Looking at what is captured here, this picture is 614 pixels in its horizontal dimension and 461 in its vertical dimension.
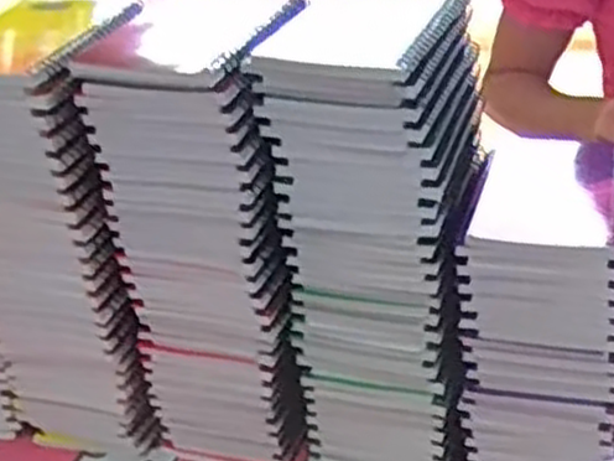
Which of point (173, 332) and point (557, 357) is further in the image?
point (173, 332)

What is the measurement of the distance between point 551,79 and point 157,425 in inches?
26.53

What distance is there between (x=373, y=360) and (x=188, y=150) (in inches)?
6.45

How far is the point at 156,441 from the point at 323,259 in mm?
202

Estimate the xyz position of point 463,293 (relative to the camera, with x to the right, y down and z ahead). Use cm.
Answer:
(8.6, 3.4, 51.5)

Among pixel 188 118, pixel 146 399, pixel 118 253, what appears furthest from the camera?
pixel 146 399

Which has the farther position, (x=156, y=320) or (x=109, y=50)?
(x=156, y=320)

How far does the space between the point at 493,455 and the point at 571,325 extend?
0.11 metres

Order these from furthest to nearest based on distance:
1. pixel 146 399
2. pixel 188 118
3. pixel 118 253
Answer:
pixel 146 399, pixel 118 253, pixel 188 118

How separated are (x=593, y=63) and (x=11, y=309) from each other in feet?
2.49

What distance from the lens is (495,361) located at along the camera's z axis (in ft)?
1.75

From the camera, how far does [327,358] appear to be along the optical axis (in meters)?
0.56

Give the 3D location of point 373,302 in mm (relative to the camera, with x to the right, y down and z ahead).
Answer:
(38, 41, 537)

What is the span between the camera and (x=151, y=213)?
0.54m

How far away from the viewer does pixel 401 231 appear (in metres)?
0.51

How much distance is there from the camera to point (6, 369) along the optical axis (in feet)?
2.13

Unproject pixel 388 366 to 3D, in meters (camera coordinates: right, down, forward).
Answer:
(0.048, 0.079, 0.551)

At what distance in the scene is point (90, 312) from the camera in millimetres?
567

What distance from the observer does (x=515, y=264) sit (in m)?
0.50

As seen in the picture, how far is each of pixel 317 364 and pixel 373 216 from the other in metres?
0.11

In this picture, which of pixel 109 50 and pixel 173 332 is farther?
pixel 173 332

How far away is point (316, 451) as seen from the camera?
0.60 meters

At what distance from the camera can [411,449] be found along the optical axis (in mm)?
575
